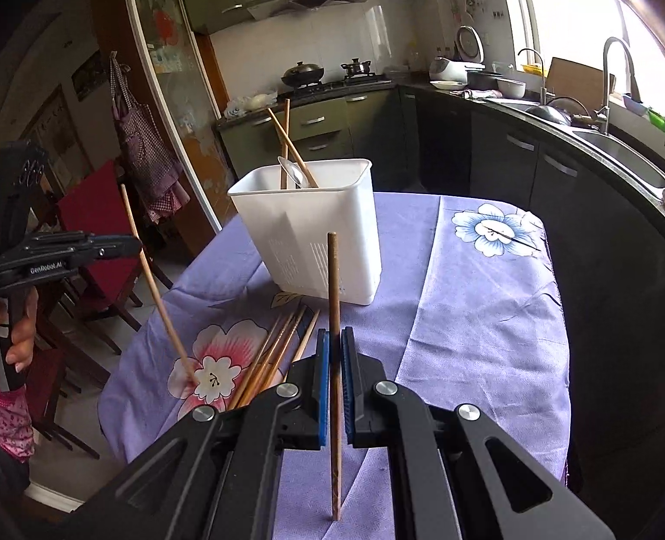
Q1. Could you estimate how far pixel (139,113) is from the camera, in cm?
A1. 90.4 centimetres

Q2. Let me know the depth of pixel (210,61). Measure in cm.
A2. 147.4 centimetres

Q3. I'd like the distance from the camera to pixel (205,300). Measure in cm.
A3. 38.4 centimetres

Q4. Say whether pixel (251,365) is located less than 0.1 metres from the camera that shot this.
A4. no

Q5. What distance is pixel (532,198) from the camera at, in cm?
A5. 65.8 centimetres

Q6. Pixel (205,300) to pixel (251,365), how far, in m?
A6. 0.159 metres

